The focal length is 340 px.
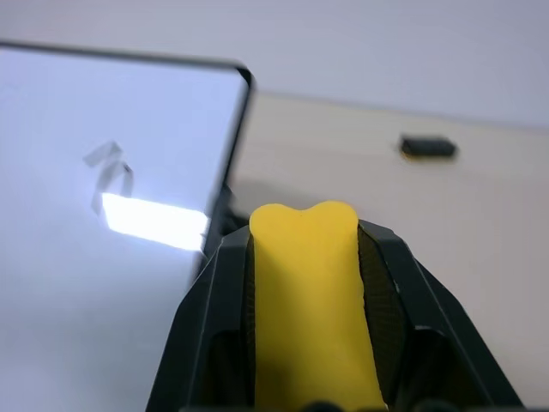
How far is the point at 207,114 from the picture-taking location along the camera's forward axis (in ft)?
0.595

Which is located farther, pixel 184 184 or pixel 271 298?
pixel 184 184

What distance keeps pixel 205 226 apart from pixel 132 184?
0.148 feet

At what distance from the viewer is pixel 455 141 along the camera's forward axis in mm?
466

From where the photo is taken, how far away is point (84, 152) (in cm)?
18.0

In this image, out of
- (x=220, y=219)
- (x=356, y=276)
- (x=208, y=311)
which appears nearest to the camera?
(x=208, y=311)

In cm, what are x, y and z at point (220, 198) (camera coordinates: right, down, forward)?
(-2.4, -0.3, 16.4)

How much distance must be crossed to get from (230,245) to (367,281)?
3.5cm

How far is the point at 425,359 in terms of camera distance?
0.202 ft

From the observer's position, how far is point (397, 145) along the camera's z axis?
44.4 cm

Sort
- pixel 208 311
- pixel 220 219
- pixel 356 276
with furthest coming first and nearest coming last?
pixel 220 219, pixel 356 276, pixel 208 311

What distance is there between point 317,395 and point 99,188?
14.6cm

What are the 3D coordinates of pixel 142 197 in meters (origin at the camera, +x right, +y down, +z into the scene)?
(-0.063, -0.004, 0.166)

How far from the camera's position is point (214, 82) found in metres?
0.188

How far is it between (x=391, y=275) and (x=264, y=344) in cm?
3.5

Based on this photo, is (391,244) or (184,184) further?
(184,184)

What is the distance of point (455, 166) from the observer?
41.1 cm

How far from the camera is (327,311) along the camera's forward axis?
83 millimetres

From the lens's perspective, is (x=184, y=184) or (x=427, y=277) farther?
(x=184, y=184)

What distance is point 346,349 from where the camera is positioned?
79 mm

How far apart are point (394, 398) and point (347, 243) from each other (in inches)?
1.47

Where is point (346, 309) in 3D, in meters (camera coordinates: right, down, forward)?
(0.019, 0.025, 0.083)

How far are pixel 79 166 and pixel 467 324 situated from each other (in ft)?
0.604
